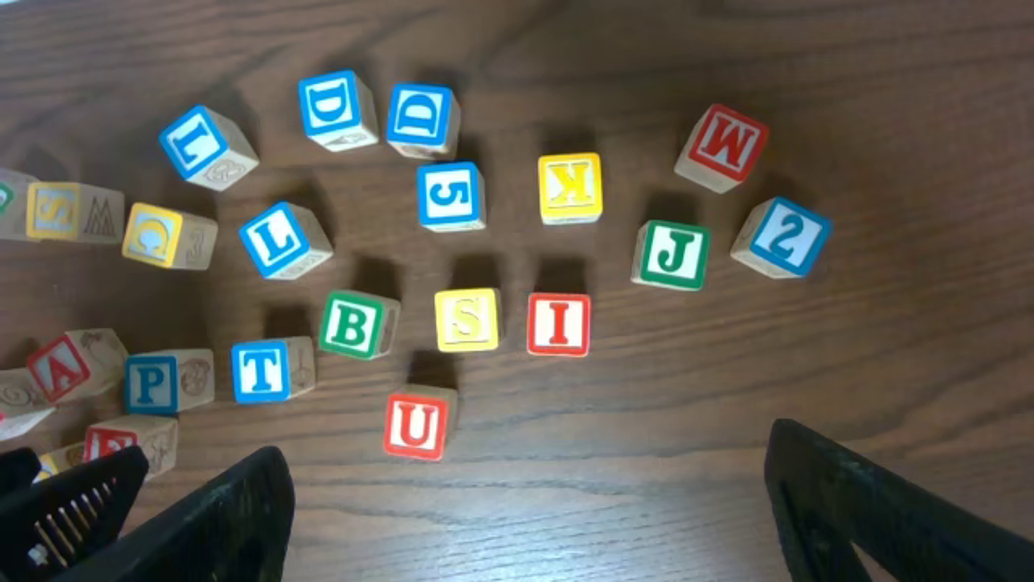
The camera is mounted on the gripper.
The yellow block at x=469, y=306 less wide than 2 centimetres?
no
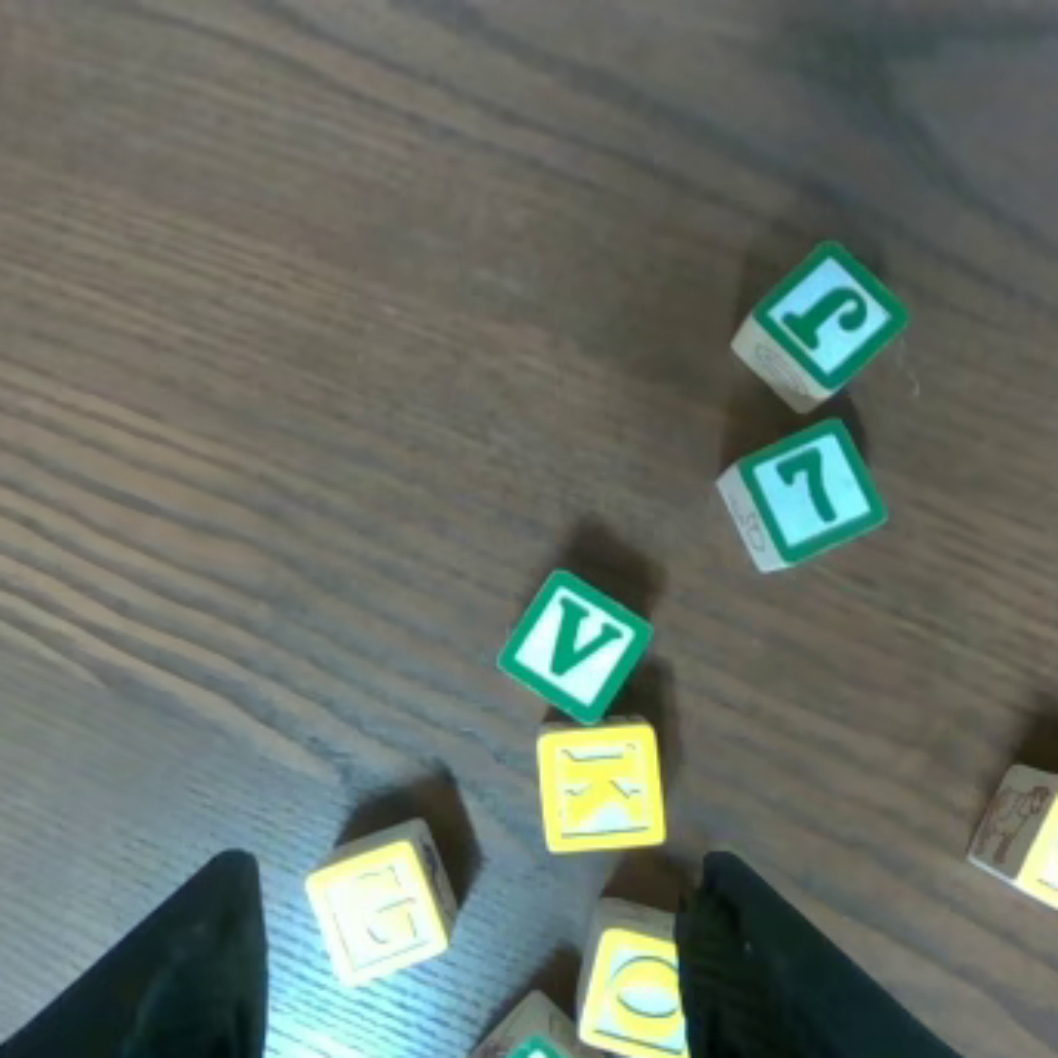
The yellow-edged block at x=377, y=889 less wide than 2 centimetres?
no
